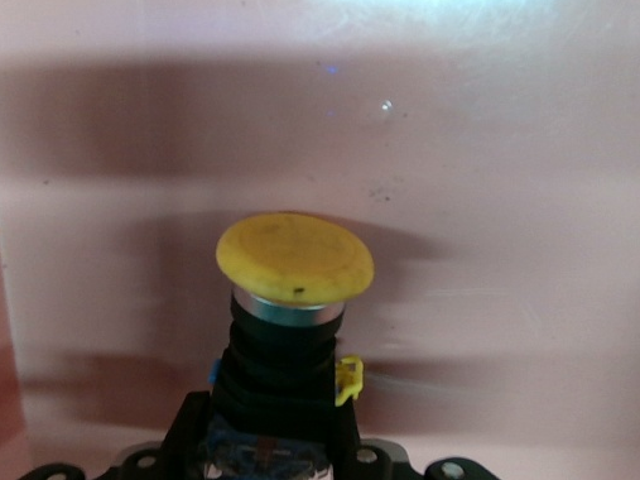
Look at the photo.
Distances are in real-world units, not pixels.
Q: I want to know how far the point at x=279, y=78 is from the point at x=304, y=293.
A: Roughly 55 millimetres.
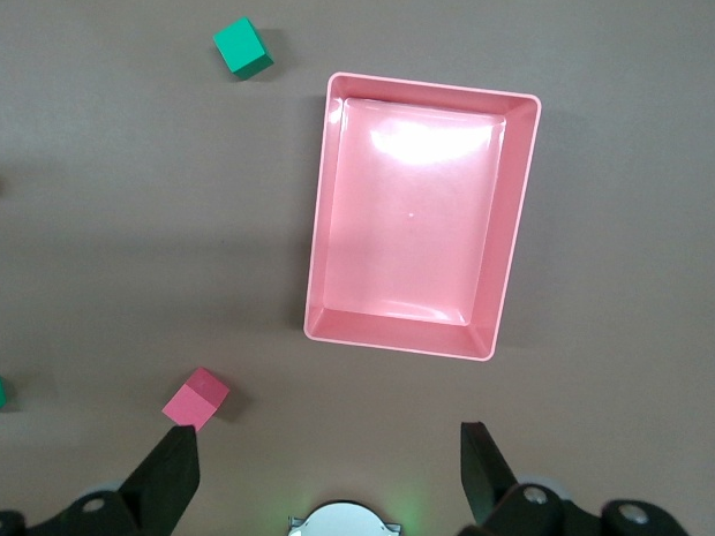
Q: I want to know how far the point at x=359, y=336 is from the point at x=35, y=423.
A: Roughly 578 millimetres.
